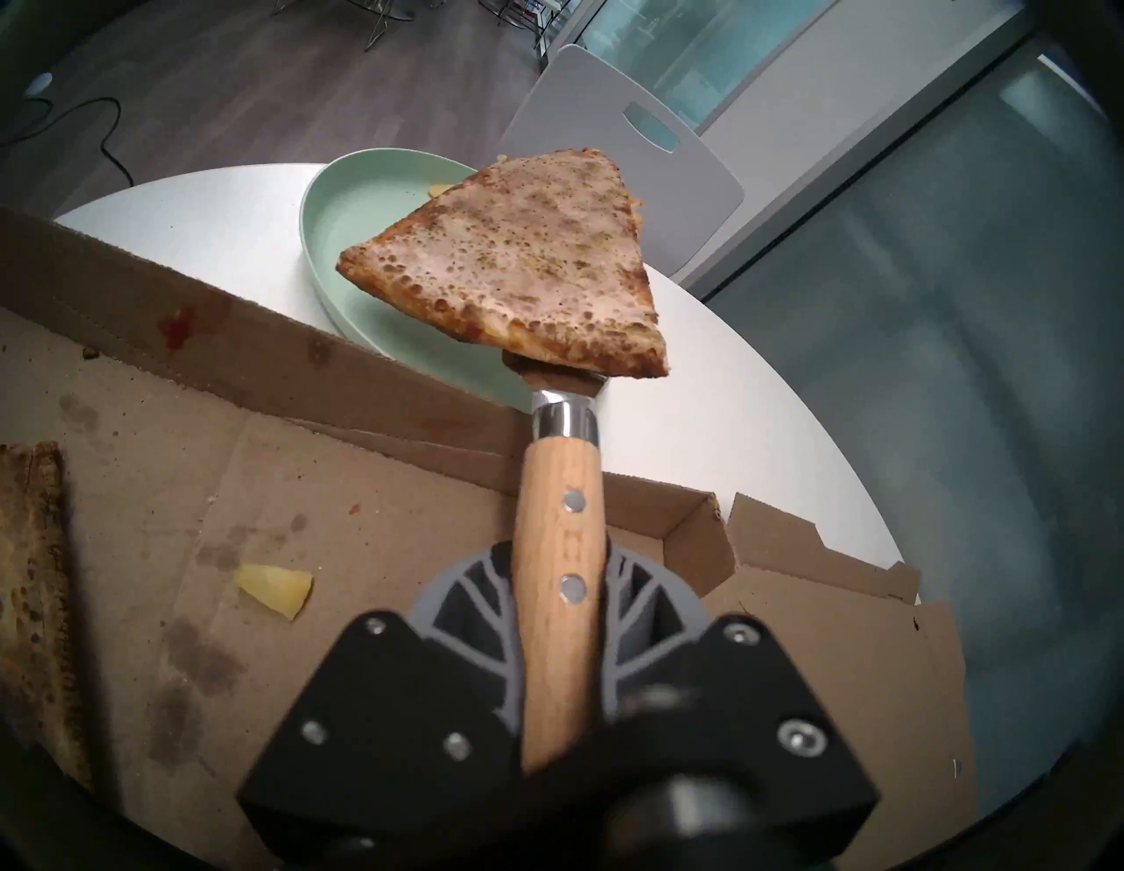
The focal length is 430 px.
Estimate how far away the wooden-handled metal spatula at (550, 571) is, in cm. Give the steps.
True size ≈ 2.0 cm
Edges: (511, 570), (604, 573)
Size in the image = √((604 - 511)² + (573 - 570)²) = 93 px
Distance from the camera = focal length · true size / size in the image = 430 · 2.0 / 93 = 9.2 cm
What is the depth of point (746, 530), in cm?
26.6
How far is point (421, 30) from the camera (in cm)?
236.8
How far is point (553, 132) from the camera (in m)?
0.70
